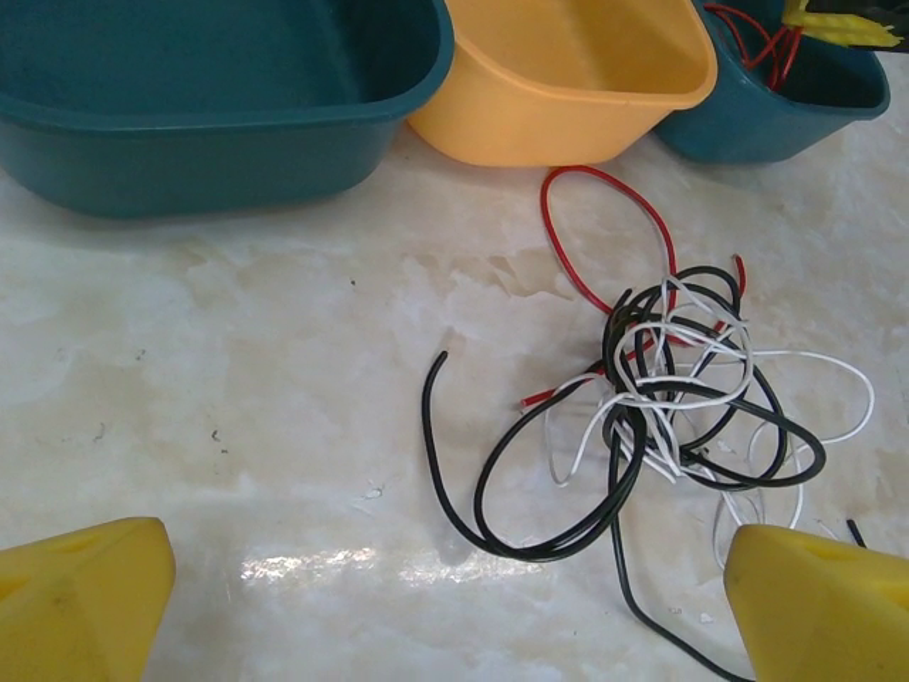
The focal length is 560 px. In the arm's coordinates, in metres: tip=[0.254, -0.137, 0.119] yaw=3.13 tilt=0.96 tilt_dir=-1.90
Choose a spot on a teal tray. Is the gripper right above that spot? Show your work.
Teal tray: pixel (298, 95)
Going straight down, the gripper lands at: (314, 574)
Offset right in the image ≈ -0.030 m
Offset up in the image ≈ 0.193 m
Image right, in the arm's axes = (cos(yaw), sin(yaw)) = (cos(3.13), sin(3.13)) = (-1.000, 0.012)
Image up, in the arm's axes = (-sin(yaw), cos(yaw)) = (-0.012, -1.000)
Move = offset right * image right + offset up * image up = -0.030 * (-1.000, 0.012) + 0.193 * (-0.012, -1.000) = (0.028, -0.193) m
Target = tip + move = (0.254, -0.137) + (0.028, -0.193) = (0.282, -0.330) m
Distance to move = sqrt(0.028^2 + (-0.193)^2) = 0.195 m
Lined up (within 0.02 m)? 0.195 >= 0.02, so no
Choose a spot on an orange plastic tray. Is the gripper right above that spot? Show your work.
Orange plastic tray: pixel (632, 50)
Going straight down, the gripper lands at: (314, 574)
Offset right in the image ≈ 0.140 m
Offset up in the image ≈ 0.275 m
Image right, in the arm's axes = (cos(yaw), sin(yaw)) = (cos(3.13), sin(3.13)) = (-1.000, 0.012)
Image up, in the arm's axes = (-sin(yaw), cos(yaw)) = (-0.012, -1.000)
Move = offset right * image right + offset up * image up = 0.140 * (-1.000, 0.012) + 0.275 * (-0.012, -1.000) = (-0.143, -0.273) m
Target = tip + move = (0.254, -0.137) + (-0.143, -0.273) = (0.111, -0.410) m
Distance to move = sqrt((-0.143)^2 + (-0.273)^2) = 0.308 m
Lined up (within 0.02 m)? 0.308 >= 0.02, so no
